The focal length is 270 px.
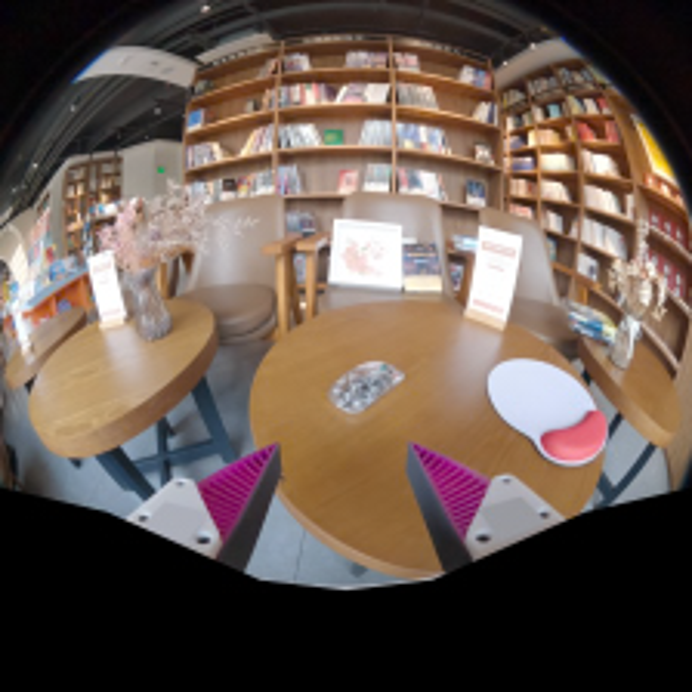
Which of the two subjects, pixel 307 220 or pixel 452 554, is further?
pixel 307 220

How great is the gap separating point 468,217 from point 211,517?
2543 mm

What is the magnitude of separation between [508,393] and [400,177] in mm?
1854

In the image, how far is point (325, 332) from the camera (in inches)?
20.71

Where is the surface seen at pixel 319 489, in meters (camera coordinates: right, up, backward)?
(-0.026, -0.142, -0.239)

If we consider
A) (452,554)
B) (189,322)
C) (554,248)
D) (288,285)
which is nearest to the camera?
(452,554)

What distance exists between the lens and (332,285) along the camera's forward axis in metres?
1.063

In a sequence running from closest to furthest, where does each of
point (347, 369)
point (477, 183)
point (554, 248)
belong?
point (347, 369), point (477, 183), point (554, 248)

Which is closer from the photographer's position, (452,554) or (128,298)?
(452,554)

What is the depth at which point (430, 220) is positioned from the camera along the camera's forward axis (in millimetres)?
1079

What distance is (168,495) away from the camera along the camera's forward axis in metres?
0.078

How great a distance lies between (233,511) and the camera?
8.3 centimetres

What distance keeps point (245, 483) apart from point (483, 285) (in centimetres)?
61.8

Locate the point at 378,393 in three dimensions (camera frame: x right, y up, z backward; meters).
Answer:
(0.043, -0.065, -0.355)

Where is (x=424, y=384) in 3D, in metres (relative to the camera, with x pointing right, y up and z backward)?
(0.117, -0.059, -0.389)

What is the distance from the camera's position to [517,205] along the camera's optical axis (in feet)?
9.612

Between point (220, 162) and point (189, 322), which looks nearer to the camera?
point (189, 322)

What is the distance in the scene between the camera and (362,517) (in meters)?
0.213

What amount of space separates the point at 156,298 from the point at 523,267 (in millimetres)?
1441

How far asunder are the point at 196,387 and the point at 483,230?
80.8cm

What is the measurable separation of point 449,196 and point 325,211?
106.2 cm

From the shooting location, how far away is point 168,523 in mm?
62

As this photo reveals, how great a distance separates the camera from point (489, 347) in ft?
1.596
